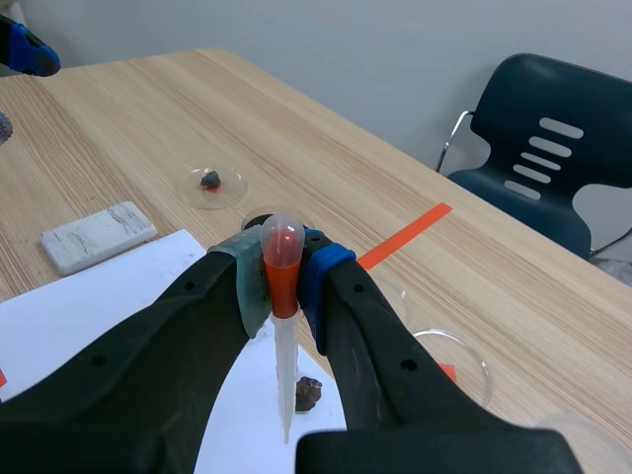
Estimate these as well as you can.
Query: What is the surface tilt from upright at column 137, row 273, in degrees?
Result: 89°
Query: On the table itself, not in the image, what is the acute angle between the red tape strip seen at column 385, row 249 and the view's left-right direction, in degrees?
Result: 44°
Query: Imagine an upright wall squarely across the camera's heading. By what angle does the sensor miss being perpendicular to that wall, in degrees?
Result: 47°
